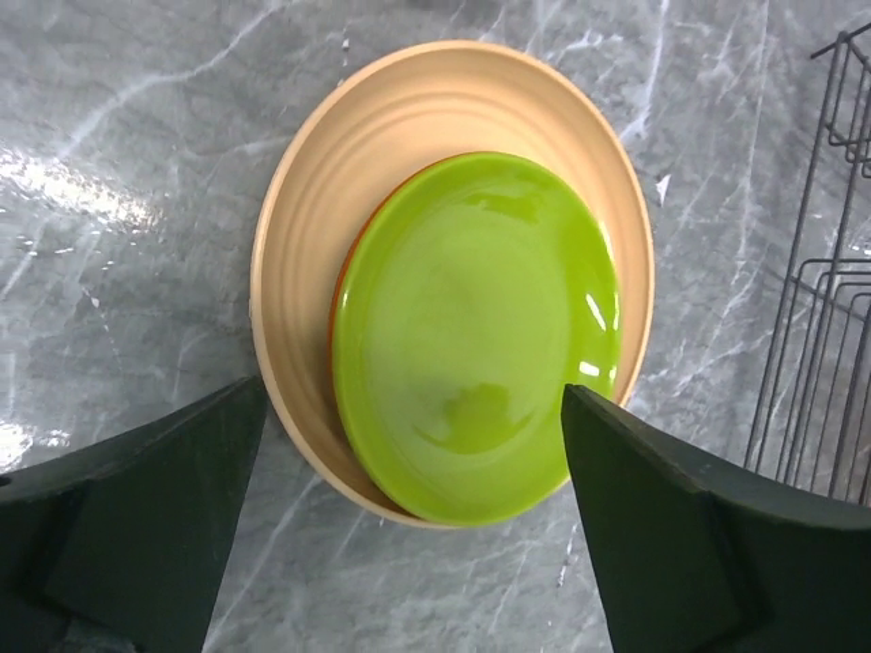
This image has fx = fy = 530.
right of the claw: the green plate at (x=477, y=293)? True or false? true
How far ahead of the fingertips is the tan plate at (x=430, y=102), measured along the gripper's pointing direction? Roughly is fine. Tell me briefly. Still 13 cm.
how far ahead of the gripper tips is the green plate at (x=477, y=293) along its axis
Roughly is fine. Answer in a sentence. I'd say 7 cm.
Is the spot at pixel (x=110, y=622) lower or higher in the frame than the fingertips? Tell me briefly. In the frame, the spot at pixel (x=110, y=622) appears lower than the fingertips.
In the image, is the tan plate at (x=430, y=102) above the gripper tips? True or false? True.
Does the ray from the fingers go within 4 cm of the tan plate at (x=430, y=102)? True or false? true
